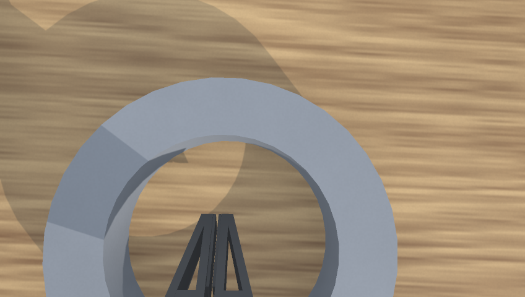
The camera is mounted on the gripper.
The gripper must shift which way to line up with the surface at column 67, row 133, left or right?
Left
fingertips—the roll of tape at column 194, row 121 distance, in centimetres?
3.5 cm
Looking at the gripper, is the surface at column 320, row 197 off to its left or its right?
Right
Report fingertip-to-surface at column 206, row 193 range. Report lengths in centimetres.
2.0 cm
